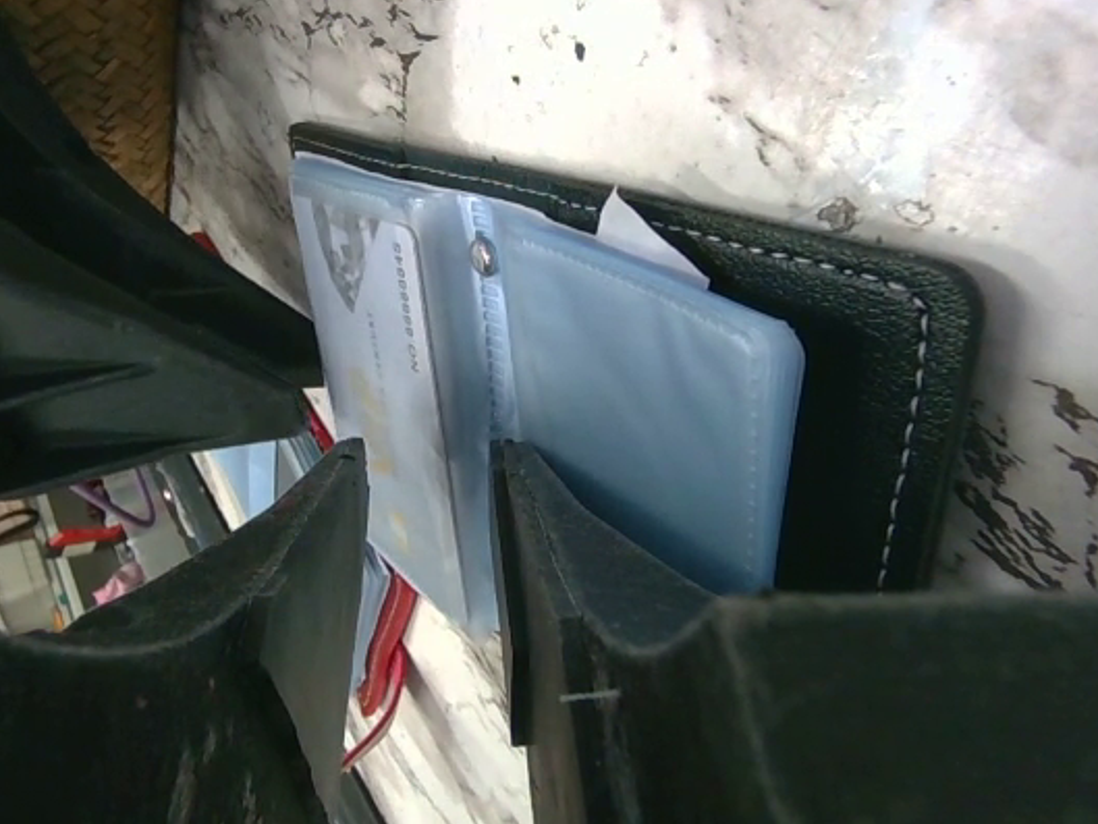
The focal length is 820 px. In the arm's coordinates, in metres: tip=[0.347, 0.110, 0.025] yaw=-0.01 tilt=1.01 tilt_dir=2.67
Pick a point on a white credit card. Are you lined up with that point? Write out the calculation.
White credit card: at (362, 262)
Where the gripper would land if lowered straight down: (454, 451)
Offset right in the picture ≈ -0.028 m
Offset up in the picture ≈ 0.029 m
Picture right, in the arm's axes = (cos(yaw), sin(yaw)) = (cos(-0.01), sin(-0.01)) = (1.000, -0.010)
Picture up, in the arm's axes = (-sin(yaw), cos(yaw)) = (0.010, 1.000)
Move = offset right · picture right + offset up · picture up = -0.028 · (1.000, -0.010) + 0.029 · (0.010, 1.000) = (-0.028, 0.029) m
Target = tip + move = (0.347, 0.110) + (-0.028, 0.029) = (0.319, 0.139) m
Length of the move = √((-0.028)² + 0.029²) = 0.040 m
Lined up (within 0.02 m)? 0.040 ≥ 0.02, so no
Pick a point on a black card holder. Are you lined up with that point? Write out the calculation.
Black card holder: at (887, 320)
Where the gripper would land if lowered straight down: (454, 451)
Offset right in the picture ≈ 0.070 m
Offset up in the picture ≈ 0.053 m
Picture right, in the arm's axes = (cos(yaw), sin(yaw)) = (cos(-0.01), sin(-0.01)) = (1.000, -0.010)
Picture up, in the arm's axes = (-sin(yaw), cos(yaw)) = (0.010, 1.000)
Move = offset right · picture right + offset up · picture up = 0.070 · (1.000, -0.010) + 0.053 · (0.010, 1.000) = (0.071, 0.052) m
Target = tip + move = (0.347, 0.110) + (0.071, 0.052) = (0.418, 0.162) m
Length of the move = √(0.071² + 0.052²) = 0.088 m
Lined up (within 0.02 m)? 0.088 ≥ 0.02, so no
